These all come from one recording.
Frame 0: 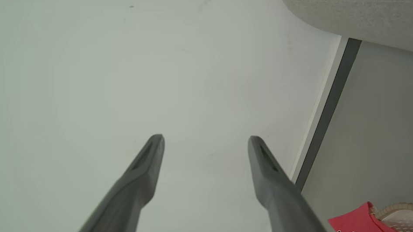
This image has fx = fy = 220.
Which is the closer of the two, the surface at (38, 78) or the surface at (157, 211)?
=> The surface at (38, 78).
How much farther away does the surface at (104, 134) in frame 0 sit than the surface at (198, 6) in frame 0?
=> 4.6 inches.
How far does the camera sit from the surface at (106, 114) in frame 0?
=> 23.7 inches.
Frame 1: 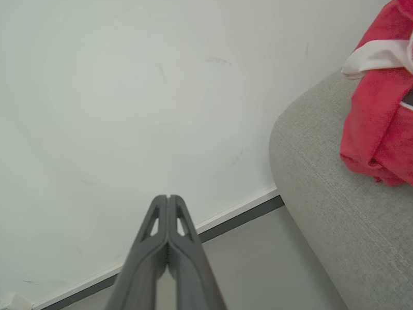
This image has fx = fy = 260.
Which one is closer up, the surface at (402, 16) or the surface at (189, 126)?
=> The surface at (402, 16).
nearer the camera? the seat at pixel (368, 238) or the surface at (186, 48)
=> The seat at pixel (368, 238).
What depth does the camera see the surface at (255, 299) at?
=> 22.4 inches.
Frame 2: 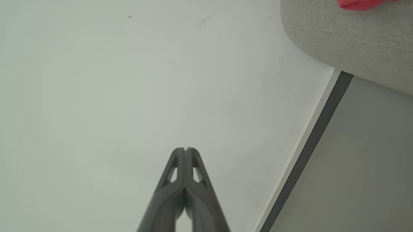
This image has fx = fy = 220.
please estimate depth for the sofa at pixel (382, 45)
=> 8.5 inches.
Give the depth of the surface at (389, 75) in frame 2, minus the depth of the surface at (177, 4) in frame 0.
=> -10.5 inches.
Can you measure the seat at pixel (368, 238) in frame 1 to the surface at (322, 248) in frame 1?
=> 3.8 inches.
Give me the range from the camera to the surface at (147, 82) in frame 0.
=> 22.7 inches.
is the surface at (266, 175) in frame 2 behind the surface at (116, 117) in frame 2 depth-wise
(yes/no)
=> Yes.
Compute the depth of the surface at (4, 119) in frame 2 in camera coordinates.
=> 20.7 inches.
